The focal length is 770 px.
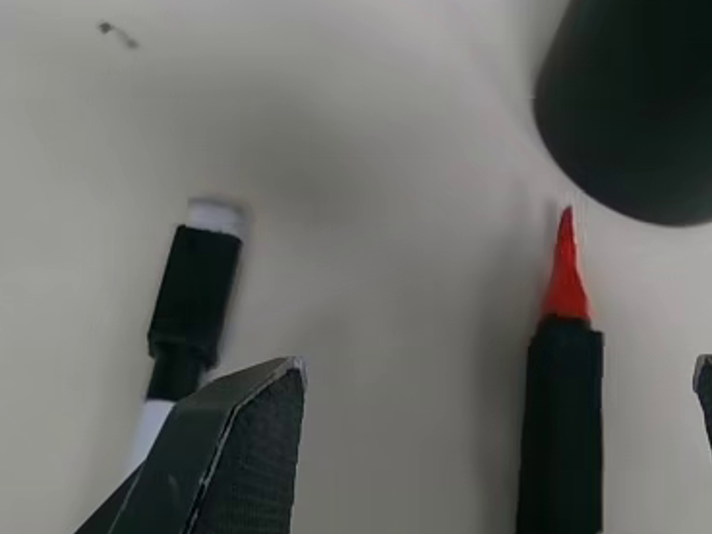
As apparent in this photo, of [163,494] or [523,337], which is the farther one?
[523,337]

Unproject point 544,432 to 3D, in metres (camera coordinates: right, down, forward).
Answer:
(0.037, 0.033, 0.147)

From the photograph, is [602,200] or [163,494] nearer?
[163,494]

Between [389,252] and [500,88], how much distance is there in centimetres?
6.0

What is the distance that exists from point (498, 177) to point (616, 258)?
34 mm

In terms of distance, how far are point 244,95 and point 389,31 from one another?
0.044 metres

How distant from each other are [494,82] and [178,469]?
152 millimetres

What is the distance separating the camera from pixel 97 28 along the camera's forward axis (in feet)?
0.598

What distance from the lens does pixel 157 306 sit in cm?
14.9

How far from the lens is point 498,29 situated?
0.205m

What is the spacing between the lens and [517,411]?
154 millimetres

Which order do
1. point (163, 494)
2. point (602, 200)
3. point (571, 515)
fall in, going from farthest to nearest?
point (602, 200) → point (571, 515) → point (163, 494)

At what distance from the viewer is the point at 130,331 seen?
0.492 ft

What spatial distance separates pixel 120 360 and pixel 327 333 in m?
0.040

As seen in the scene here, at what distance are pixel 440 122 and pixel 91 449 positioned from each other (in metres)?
0.108

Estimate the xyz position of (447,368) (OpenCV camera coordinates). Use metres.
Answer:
(0.019, 0.021, 0.156)

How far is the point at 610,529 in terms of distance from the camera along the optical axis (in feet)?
0.472

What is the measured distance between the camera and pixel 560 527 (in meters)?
0.138

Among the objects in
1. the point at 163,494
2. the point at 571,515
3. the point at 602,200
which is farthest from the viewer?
the point at 602,200

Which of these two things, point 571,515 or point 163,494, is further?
point 571,515

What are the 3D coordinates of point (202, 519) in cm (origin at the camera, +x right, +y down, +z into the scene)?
(-1.3, 2.2, 6.6)

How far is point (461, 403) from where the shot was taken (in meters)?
0.153

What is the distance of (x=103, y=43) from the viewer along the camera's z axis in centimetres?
18.0
